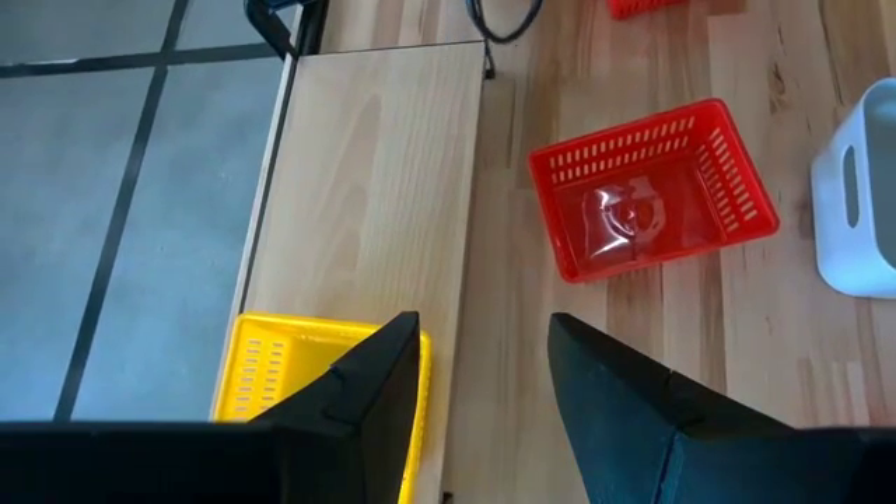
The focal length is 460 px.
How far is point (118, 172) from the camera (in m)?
1.527
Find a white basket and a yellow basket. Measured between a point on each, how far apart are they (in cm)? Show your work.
White basket: pixel (854, 168), depth ≈ 29.9 cm
Yellow basket: pixel (284, 350), depth ≈ 37.5 cm
Gap across the image ≈ 42.9 cm
Depth gap = 37.5 - 29.9 = 7.6 cm
Straight-line distance = sqrt(gap across the image^2 + depth gap^2) = sqrt(42.9^2 + 7.6^2) = 43.6 cm
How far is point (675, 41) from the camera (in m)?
0.422
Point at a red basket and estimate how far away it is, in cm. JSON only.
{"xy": [654, 198], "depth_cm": 38.9}
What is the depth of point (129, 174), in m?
1.513
